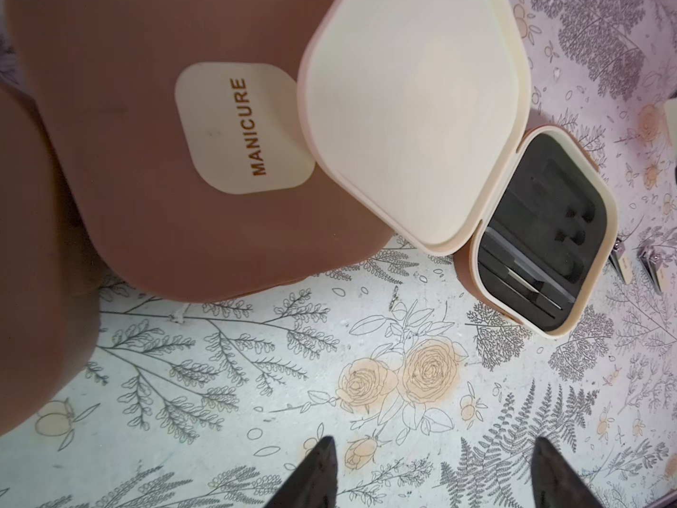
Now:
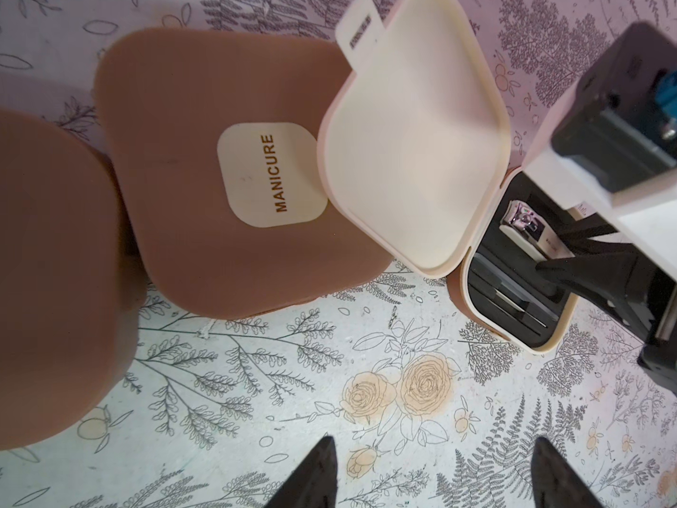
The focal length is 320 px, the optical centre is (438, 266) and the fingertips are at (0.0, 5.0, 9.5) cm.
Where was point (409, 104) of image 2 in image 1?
[413, 39]
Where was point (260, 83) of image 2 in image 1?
[226, 9]
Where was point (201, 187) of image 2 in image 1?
[156, 144]
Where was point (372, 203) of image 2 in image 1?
[368, 164]
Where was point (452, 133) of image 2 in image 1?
[463, 82]
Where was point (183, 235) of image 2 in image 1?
[137, 203]
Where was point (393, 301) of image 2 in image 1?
[394, 281]
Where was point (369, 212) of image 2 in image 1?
[364, 178]
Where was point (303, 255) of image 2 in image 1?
[287, 228]
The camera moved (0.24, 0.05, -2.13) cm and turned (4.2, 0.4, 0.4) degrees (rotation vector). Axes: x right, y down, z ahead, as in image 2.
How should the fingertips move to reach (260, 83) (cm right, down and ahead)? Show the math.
In image 1: (226, 9)
Lens distortion: small
Without the rotation = (226, 9) rotated by (-4.2, -0.4, -0.4) degrees = (233, 46)
Parallax in y = 46 - 83 = -37 px
Pixels from centre = 46 - 266 = -220 px
Depth = (focal length × move down - pixels from centre × move ahead) / parallax = (320 × 0.05 - (-220) × (-2.13)) / (-37) = (16 - 468.6) / (-37) = -452.6 / (-37) = 12.2 cm
Right of the camera ≈ -6.8 cm
Down from the camera ≈ -6.6 cm
Offset = (right, down, depth) - fingertips = (-6.8, -6.6, 12.2) - (0.0, 5.0, 9.5) = (-6.8, -11.6, 2.7) cm
Between the fingers? no
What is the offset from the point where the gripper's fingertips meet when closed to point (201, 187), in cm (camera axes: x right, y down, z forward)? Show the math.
In image 1: (156, 144)
Lens distortion: small
Without the rotation = (156, 144) rotated by (-4.2, -0.4, -0.4) degrees = (158, 171)
Parallax in x = 158 - 201 = -43 px
Pixels from centre = 158 - 438 = -280 px
Depth = (focal length × move right - pixels from centre × move ahead) / parallax = (320 × 0.24 - (-280) × (-2.13)) / (-43) = (76.8 - 596.4) / (-43) = -519.6 / (-43) = 12.1 cm
Right of the camera ≈ -9.0 cm
Down from the camera ≈ -2.8 cm
Offset = (right, down, depth) - fingertips = (-9.0, -2.8, 12.1) - (0.0, 5.0, 9.5) = (-9.0, -7.8, 2.6) cm
Between the fingers? no
